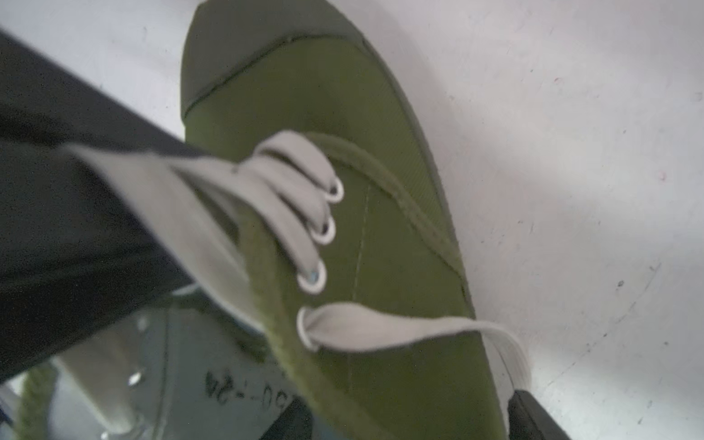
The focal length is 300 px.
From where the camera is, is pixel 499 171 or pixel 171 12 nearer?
pixel 499 171

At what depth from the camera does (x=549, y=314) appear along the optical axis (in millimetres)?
122

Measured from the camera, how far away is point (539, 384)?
12.3cm

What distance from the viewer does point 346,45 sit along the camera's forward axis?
0.117m

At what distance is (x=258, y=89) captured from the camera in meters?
0.106

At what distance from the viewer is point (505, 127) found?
0.132 meters

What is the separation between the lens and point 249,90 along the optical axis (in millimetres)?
107

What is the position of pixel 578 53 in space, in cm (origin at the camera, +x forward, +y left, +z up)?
(12.4, -9.7, 6.6)

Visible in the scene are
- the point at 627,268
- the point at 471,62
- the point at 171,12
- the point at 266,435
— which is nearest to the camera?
the point at 266,435

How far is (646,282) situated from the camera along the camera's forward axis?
111 mm

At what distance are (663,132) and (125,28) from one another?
29.9 cm

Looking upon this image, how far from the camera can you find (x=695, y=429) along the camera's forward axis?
103mm

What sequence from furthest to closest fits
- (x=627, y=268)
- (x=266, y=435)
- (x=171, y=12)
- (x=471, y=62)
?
(x=171, y=12) → (x=471, y=62) → (x=627, y=268) → (x=266, y=435)

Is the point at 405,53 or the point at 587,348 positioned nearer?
the point at 587,348

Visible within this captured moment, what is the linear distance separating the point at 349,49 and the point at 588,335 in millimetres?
144

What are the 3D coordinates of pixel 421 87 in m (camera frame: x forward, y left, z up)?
(0.144, -0.034, 0.058)

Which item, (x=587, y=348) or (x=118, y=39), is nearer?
(x=587, y=348)

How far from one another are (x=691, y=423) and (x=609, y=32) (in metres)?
0.150

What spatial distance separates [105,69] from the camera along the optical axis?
219 mm

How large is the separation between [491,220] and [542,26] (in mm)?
82

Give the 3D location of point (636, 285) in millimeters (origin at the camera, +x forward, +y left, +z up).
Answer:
(112, -115, -25)

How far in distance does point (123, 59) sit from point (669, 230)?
0.307 m

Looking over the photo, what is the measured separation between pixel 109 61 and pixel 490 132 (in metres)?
0.243
